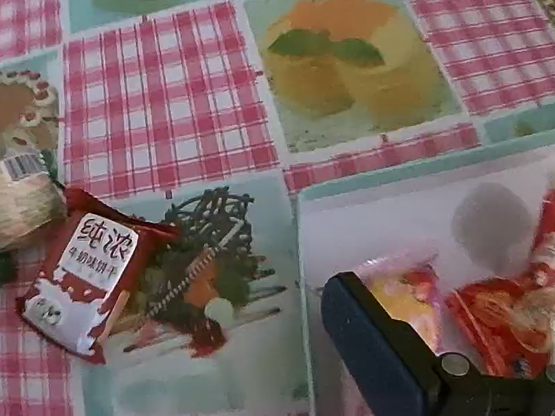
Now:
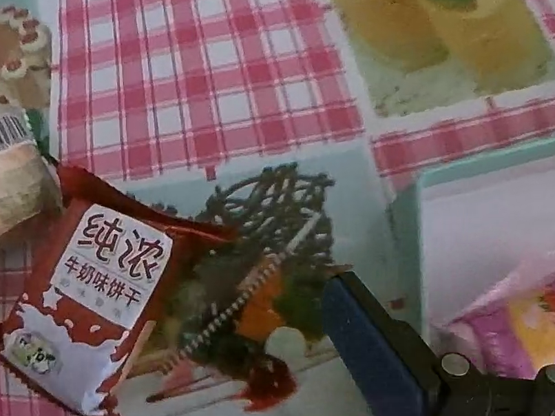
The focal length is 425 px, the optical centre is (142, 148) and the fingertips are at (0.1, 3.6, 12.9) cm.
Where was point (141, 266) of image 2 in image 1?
[117, 251]
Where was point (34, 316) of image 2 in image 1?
[47, 286]
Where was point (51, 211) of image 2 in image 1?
[59, 220]
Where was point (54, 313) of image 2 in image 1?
[60, 284]
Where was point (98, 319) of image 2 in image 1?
[89, 286]
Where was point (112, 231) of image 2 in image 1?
[100, 229]
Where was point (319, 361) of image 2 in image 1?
[244, 322]
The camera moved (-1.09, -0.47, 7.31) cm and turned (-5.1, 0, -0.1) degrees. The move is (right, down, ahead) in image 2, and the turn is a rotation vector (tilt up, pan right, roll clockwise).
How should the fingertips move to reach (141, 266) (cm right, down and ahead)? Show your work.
Same point in image 1: (117, 251)
Lens distortion: small
Corrected for the turn = (117, 251) rotated by (5.1, 0, 0.1) degrees = (117, 212)
Disparity in y = 212 - 266 = -54 px
Pixels from centre = 212 - 148 = 64 px
Depth = (focal length · move down - pixels from centre · move ahead) / disparity = (425 · (-0.47) - 64 · 7.31) / (-54) = (-199.75 - 467.84) / (-54) = -667.59 / (-54) = 12.4 cm
Right of the camera ≈ 0.0 cm
Down from the camera ≈ 3.6 cm
From the fingertips = (right, down, depth) - fingertips = (0.0, 3.6, 12.4) - (0.1, 3.6, 12.9) = (-0.1, 0.0, -0.5) cm
Is that point where the fingertips would close? yes
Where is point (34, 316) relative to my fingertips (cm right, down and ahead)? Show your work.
Same point in image 1: (47, 286)
Lens distortion: large, but it has little effect on this depth
Corrected for the turn = (47, 286) rotated by (5.1, 0, 0.1) degrees = (49, 245)
Disparity in y = 245 - 316 = -71 px
Pixels from centre = 245 - 148 = 97 px
Depth = (focal length · move down - pixels from centre · move ahead) / disparity = (425 · (-0.47) - 97 · 7.31) / (-71) = (-199.75 - 709.07) / (-71) = -908.82 / (-71) = 12.8 cm
Right of the camera ≈ -3.5 cm
Down from the camera ≈ 5.5 cm
From the fingertips = (right, down, depth) - fingertips = (-3.5, 5.5, 12.8) - (0.1, 3.6, 12.9) = (-3.6, 1.9, -0.1) cm
Is that point where the fingertips would close? maybe
